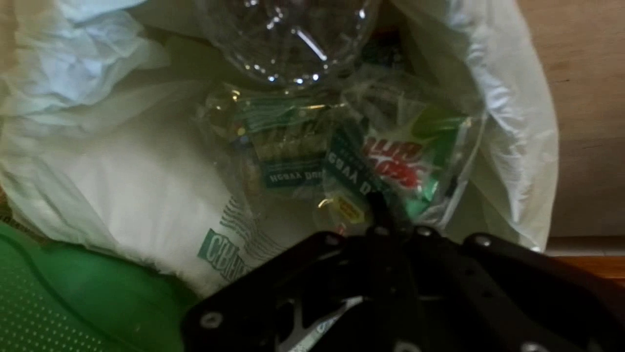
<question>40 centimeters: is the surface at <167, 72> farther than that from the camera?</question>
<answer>no</answer>
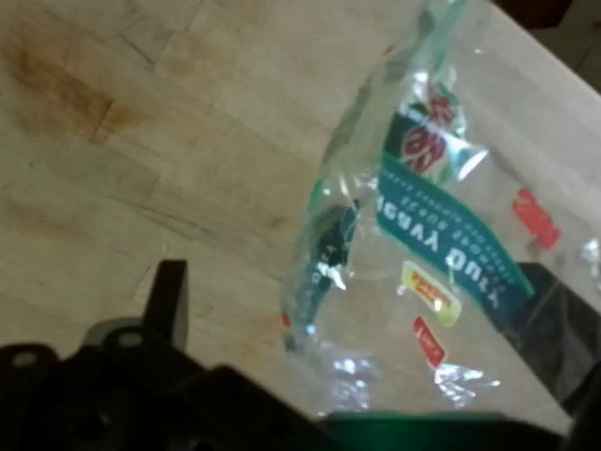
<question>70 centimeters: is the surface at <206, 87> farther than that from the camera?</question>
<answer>no</answer>
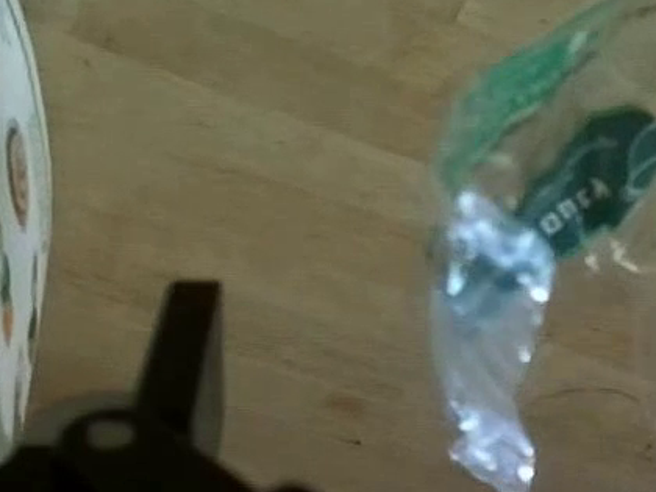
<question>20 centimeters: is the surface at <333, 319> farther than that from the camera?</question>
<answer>yes</answer>
